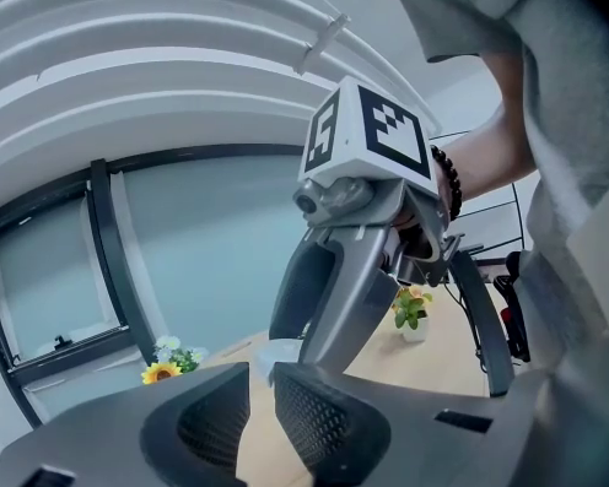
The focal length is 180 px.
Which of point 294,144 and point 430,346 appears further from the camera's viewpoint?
point 294,144

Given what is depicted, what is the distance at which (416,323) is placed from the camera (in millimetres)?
365

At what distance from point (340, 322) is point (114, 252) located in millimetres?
953

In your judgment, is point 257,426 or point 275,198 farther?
point 275,198

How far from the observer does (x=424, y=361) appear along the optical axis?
12.72 inches

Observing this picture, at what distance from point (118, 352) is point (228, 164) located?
1.241 meters

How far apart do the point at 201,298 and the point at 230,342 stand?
0.306m

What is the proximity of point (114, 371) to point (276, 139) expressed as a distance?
170.4cm

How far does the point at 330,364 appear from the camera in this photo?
103mm

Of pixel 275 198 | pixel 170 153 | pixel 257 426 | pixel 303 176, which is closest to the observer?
pixel 303 176

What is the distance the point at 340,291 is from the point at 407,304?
35.9 centimetres

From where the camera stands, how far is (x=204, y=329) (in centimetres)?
81.7

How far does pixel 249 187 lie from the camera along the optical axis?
1.157 m

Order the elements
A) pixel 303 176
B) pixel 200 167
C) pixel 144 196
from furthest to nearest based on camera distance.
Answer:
pixel 200 167
pixel 144 196
pixel 303 176

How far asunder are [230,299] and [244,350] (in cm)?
43.7

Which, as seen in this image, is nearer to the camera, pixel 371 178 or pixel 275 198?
pixel 371 178

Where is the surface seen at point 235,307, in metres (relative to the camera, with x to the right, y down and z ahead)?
(-0.386, 0.358, 0.943)

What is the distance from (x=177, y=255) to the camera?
0.811 meters

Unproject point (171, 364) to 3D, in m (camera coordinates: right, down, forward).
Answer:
(-0.298, 0.275, 0.294)

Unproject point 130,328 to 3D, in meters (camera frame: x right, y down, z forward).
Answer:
(-0.746, 0.351, 0.527)

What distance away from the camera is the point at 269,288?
3.596ft

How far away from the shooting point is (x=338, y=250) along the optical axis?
135 mm

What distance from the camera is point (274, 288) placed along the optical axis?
1.116 m
